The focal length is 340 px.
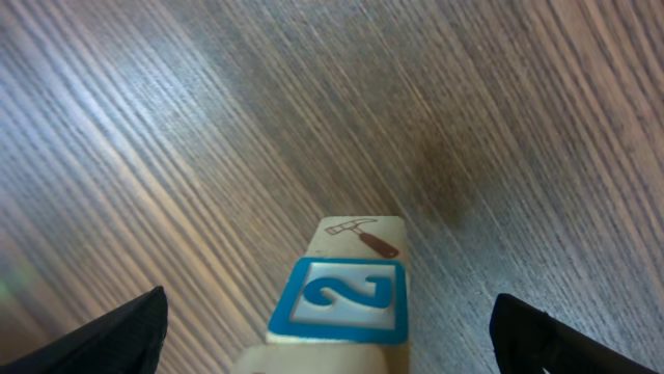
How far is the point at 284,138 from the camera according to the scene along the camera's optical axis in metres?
0.116

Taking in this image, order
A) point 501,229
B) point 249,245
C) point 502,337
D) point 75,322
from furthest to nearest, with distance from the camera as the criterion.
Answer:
1. point 75,322
2. point 249,245
3. point 501,229
4. point 502,337

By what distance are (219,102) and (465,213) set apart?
0.302 ft

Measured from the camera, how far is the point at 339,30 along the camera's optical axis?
0.331ft

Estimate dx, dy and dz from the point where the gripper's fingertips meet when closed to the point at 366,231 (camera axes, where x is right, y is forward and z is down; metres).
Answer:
(0.012, 0.011, -0.021)

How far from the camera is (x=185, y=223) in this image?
13.7cm

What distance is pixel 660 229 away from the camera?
0.340 ft

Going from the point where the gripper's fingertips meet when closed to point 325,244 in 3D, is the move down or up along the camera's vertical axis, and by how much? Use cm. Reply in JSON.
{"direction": "up", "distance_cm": 1.8}

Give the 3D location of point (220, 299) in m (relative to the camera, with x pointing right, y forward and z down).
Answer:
(-0.048, 0.147, 0.050)

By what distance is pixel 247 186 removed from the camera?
12.5 centimetres

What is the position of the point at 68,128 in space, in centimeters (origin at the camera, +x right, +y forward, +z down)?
(-10.2, 13.1, -2.3)

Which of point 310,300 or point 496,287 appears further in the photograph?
point 496,287

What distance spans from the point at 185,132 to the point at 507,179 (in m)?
0.112

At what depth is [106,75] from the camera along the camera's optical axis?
0.394 feet

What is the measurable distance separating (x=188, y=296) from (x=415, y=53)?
0.136 metres

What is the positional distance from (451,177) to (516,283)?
0.047 m

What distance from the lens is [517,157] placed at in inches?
4.10

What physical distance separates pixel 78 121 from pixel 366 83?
11.2 centimetres

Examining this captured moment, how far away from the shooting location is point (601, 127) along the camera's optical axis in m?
0.097

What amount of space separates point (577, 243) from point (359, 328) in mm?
87

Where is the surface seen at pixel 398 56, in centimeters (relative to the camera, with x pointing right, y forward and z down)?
(2.1, 10.0, -3.9)

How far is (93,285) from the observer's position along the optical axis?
0.526 feet

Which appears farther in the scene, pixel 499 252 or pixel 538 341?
pixel 499 252

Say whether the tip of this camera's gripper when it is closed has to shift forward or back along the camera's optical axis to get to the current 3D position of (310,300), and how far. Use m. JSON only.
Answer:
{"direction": "back", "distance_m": 0.018}

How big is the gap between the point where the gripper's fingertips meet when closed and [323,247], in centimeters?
1.7

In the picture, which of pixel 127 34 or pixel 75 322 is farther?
pixel 75 322

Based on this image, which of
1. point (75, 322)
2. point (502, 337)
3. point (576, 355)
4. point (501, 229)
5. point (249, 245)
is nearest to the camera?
point (576, 355)
